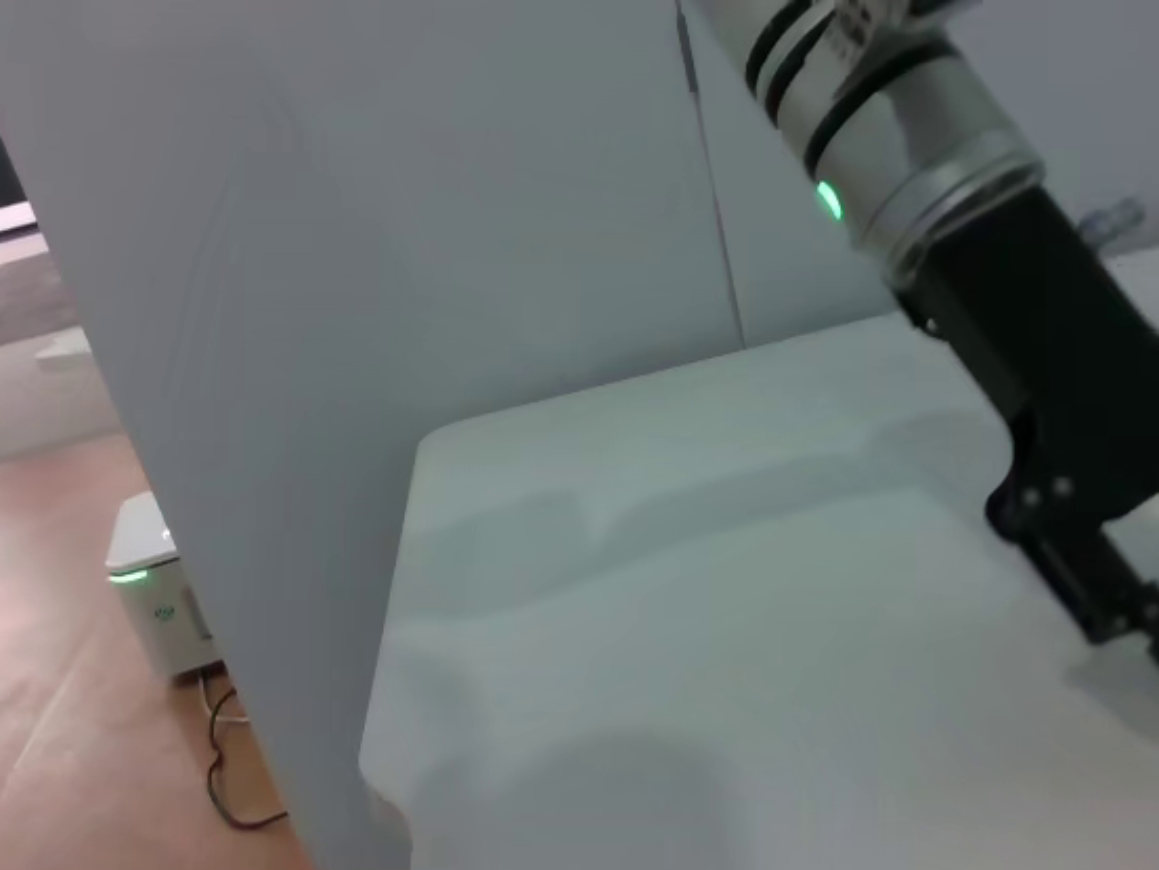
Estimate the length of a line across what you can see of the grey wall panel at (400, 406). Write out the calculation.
Real size ≈ 35.9 cm
Edges: (164, 508), (725, 268)
Size in the image = √((725 - 164)² + (508 - 268)²) = 610 px
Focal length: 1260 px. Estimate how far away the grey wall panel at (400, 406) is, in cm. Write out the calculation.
Depth = focal length × real size / size in the image = 1260 × 35.9 / 610 = 74.2 cm
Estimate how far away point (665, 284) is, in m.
0.742
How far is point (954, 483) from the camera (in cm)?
55.0
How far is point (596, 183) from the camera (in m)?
0.709
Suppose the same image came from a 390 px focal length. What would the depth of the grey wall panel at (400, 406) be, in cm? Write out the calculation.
Depth = focal length × real size / size in the image = 390 × 35.9 / 610 = 23.0 cm
